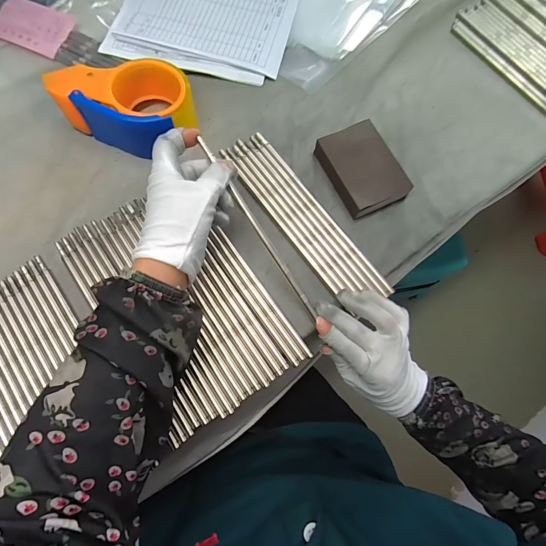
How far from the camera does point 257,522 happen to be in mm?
217

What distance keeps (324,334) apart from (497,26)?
0.506 m

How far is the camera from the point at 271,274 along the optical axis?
1.092 feet

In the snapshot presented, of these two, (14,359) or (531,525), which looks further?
(14,359)

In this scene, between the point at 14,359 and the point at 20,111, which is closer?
the point at 14,359

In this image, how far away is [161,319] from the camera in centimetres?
21.6

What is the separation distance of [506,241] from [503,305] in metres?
0.322

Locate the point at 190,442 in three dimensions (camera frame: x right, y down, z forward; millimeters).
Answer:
(-94, 193, 356)

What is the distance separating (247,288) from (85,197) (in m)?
0.209

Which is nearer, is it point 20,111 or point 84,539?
point 84,539

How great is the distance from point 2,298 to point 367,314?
36.2cm

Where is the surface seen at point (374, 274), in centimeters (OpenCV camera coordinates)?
(10.7, 0.2, 33.1)

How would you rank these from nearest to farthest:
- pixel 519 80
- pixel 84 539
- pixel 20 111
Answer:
1. pixel 84 539
2. pixel 20 111
3. pixel 519 80

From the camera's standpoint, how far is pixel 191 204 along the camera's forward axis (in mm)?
239

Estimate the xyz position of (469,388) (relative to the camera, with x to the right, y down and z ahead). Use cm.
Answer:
(102.4, 60.3, 164.1)

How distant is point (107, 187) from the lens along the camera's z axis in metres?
0.353

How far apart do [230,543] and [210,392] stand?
11.7cm

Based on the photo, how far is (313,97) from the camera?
396mm

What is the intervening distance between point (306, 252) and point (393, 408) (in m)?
0.185

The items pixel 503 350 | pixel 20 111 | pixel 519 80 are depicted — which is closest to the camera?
pixel 20 111

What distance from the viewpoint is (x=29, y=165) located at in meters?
0.361

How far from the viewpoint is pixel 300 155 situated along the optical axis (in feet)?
1.215

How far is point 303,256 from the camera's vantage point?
336 mm
